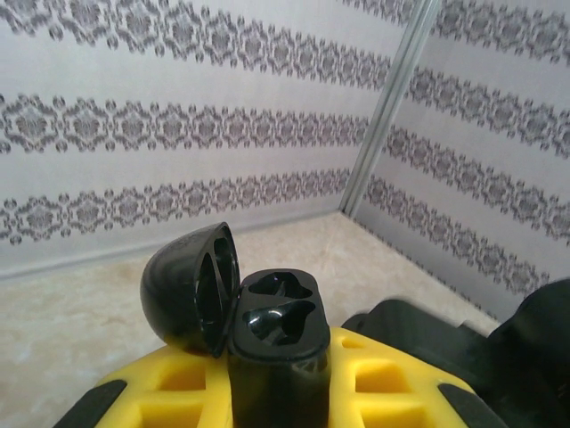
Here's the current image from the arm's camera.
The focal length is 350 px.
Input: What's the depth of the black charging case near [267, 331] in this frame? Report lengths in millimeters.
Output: Maybe 79 mm.
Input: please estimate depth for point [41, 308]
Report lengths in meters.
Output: 0.44 m.
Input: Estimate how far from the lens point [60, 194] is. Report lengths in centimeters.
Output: About 48 cm from the camera.
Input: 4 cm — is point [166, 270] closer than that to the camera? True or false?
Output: false
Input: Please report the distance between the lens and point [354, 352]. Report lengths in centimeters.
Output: Close to 7 cm.
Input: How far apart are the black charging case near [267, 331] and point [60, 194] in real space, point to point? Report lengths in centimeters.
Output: Best guess: 50 cm.
